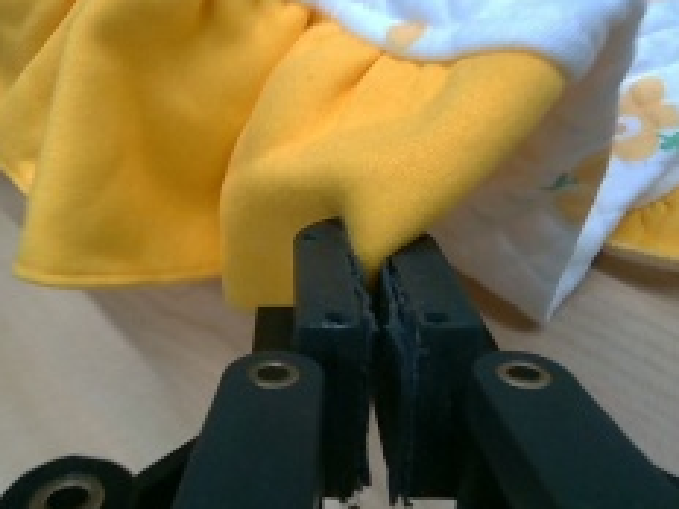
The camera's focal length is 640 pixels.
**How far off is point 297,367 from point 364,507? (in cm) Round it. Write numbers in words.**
Nine centimetres.

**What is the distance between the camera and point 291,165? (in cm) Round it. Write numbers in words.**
Eleven centimetres.

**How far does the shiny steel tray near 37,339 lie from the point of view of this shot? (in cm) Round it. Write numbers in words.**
Not in view.

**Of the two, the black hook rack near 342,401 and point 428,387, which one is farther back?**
Not in frame.

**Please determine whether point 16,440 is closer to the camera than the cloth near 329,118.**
Nope.

